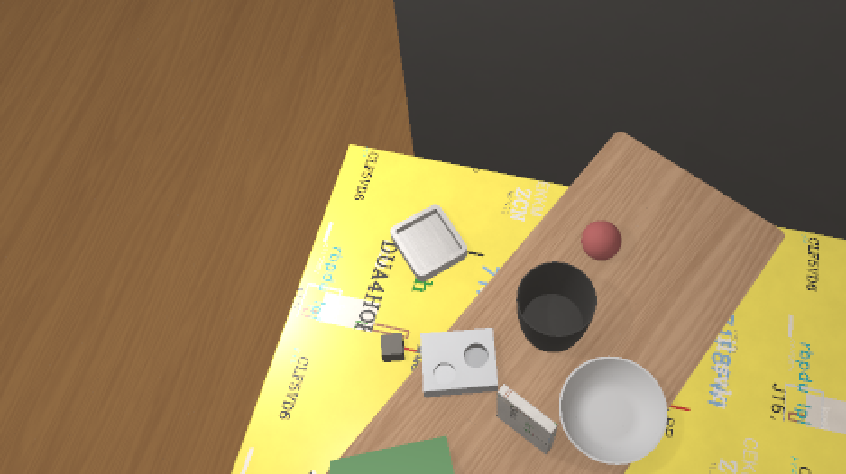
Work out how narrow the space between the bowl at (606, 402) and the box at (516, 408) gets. ~1.7 centimeters
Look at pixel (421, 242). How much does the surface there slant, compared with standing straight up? ~90 deg
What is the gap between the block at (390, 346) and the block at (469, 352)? ~2.4 centimeters
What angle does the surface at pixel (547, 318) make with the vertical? ~90 deg
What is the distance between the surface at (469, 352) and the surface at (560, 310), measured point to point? ~13.9 centimeters
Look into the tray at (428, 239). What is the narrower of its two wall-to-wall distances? ~6.8 centimeters
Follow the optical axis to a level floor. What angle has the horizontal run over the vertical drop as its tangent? ~27 deg
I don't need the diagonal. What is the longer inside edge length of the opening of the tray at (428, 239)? ~7.6 centimeters
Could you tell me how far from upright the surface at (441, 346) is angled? ~90 deg
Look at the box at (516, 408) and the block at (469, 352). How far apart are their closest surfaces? ~2.4 centimeters
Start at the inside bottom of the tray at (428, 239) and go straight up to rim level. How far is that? ~1.4 centimeters
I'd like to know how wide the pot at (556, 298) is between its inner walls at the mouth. ~10.1 centimeters
